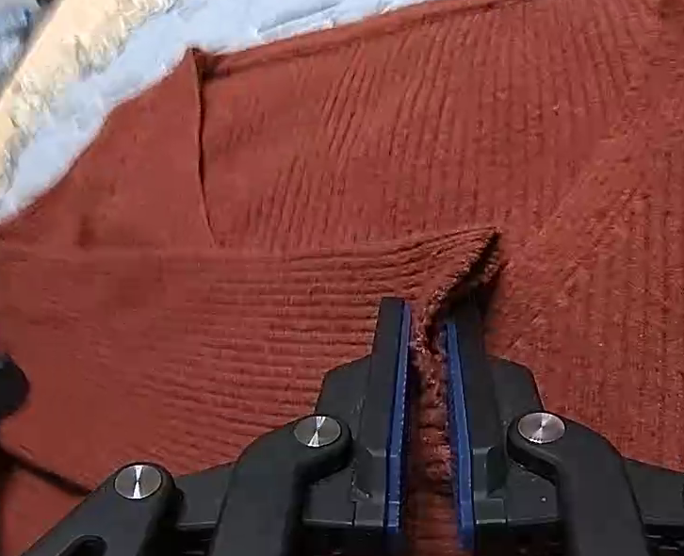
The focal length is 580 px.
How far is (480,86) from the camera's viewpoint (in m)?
0.143

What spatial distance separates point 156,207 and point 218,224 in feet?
0.107

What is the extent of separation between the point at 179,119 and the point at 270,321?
4.11 inches

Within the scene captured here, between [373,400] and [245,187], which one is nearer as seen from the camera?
[373,400]

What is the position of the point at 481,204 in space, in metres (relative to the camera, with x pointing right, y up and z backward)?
(0.032, 0.017, -0.131)

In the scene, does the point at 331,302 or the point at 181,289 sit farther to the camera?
the point at 181,289

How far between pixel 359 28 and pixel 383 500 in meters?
0.157

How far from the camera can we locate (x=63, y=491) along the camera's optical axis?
0.576 ft

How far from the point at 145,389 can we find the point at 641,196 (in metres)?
0.141

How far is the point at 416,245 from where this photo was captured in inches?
5.13

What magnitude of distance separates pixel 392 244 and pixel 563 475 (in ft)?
0.246

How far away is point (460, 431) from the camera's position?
0.082 m

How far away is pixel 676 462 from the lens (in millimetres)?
86

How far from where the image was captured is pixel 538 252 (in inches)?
4.58

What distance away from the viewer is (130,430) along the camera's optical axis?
0.160 meters

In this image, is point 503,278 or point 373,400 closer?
point 373,400

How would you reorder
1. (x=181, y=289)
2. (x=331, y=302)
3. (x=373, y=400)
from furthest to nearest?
1. (x=181, y=289)
2. (x=331, y=302)
3. (x=373, y=400)

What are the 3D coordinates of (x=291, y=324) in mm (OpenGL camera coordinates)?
(-12, -12, -143)

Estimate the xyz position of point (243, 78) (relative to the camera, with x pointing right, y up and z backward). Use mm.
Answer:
(-38, 73, -206)

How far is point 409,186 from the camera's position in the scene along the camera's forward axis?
0.144m

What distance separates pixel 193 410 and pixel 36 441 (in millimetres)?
84

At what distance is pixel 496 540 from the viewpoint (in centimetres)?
6.8

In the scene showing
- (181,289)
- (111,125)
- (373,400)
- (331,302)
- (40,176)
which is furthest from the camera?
(40,176)
